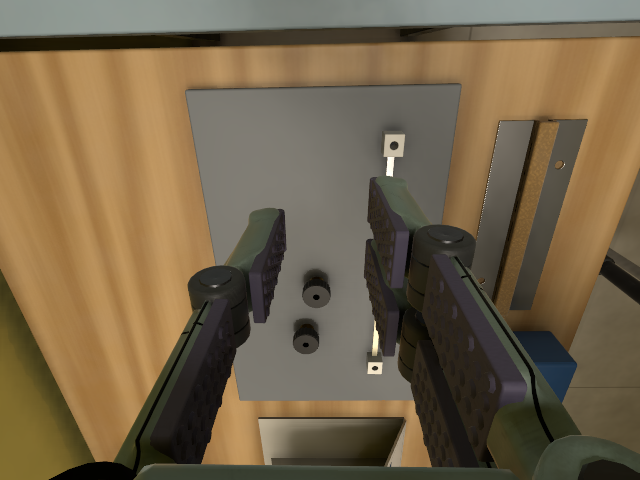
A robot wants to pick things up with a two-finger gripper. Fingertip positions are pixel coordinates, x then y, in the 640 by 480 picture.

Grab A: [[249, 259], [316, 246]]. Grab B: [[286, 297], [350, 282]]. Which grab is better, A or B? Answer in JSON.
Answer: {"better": "B", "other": "misses"}

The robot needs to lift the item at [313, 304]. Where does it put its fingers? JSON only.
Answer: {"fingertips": [[293, 284], [340, 286]]}

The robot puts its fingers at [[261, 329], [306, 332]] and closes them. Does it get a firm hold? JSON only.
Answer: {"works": false, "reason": "finger_hits_object"}

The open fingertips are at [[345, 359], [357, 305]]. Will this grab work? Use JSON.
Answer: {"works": false, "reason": "misses"}

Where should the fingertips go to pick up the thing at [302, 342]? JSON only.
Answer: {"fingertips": [[284, 330], [328, 333]]}

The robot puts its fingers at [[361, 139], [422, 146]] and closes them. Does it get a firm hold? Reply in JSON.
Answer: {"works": true}

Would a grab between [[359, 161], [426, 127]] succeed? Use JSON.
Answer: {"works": true}

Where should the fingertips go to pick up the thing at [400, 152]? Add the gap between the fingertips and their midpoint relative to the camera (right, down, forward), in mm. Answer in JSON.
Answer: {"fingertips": [[367, 142], [416, 141]], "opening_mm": 40, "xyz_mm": [60, -81, 300]}

